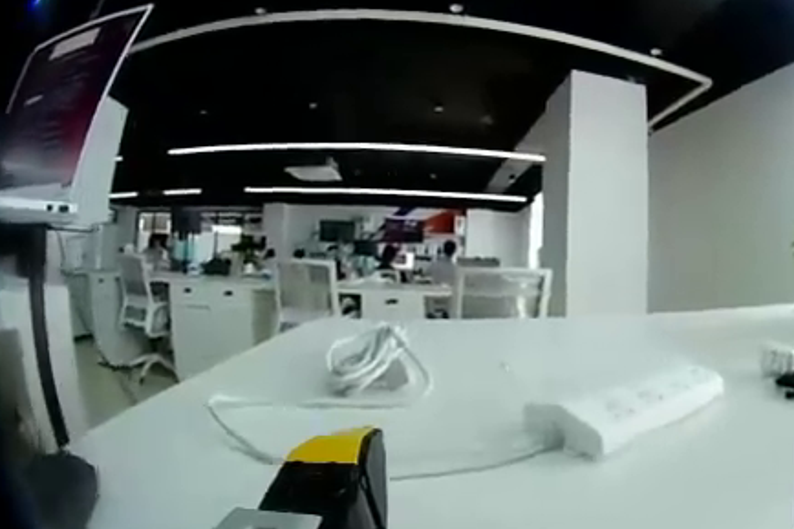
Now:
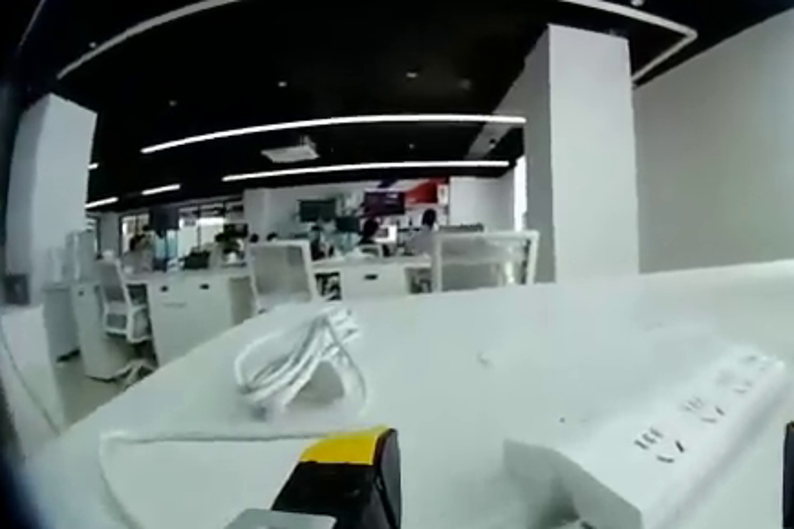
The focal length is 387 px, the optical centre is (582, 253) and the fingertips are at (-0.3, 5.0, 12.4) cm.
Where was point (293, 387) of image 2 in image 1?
[373, 374]
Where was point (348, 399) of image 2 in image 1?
[412, 386]
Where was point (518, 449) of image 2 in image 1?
[535, 408]
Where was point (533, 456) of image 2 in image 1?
[544, 408]
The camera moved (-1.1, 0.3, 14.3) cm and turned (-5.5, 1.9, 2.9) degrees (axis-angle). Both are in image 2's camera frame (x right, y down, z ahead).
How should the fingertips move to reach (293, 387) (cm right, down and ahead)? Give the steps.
Same point in image 1: (373, 374)
Lens distortion: too large to triangulate
Depth by eye ≈ 22.9 cm
Right of the camera ≈ -22.9 cm
Down from the camera ≈ 10.6 cm
Offset = (right, down, depth) - fingertips = (-22.9, 10.6, 22.9) - (-0.3, 5.0, 12.4) = (-22.6, 5.6, 10.5) cm
If I closed now, would that point be between the fingertips? no
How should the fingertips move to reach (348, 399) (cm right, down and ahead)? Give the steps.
Same point in image 1: (412, 386)
Lens distortion: too large to triangulate
Depth by eye ≈ 25.6 cm
Right of the camera ≈ -19.0 cm
Down from the camera ≈ 11.9 cm
Offset = (right, down, depth) - fingertips = (-19.0, 11.9, 25.6) - (-0.3, 5.0, 12.4) = (-18.7, 6.9, 13.2) cm
If I closed now, would that point be between the fingertips? no
